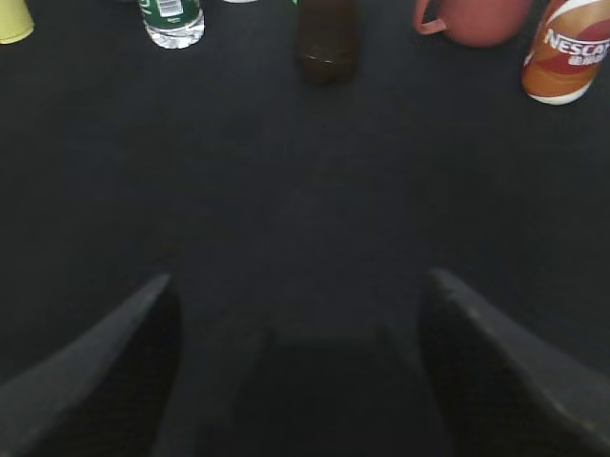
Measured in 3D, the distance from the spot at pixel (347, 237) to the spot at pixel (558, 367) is two hundred seventeen millimetres.
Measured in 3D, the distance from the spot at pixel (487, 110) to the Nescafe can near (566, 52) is sixty-one millimetres.
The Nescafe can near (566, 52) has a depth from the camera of three hundred thirteen millimetres.
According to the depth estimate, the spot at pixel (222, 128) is three hundred fifty-eight millimetres from the camera.
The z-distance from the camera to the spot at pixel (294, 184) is three hundred twenty-one millimetres.
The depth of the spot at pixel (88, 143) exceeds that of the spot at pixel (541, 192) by fifty-four millimetres.
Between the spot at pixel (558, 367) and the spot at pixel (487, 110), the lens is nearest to the spot at pixel (558, 367).
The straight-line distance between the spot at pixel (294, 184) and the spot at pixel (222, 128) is eighty-one millimetres.
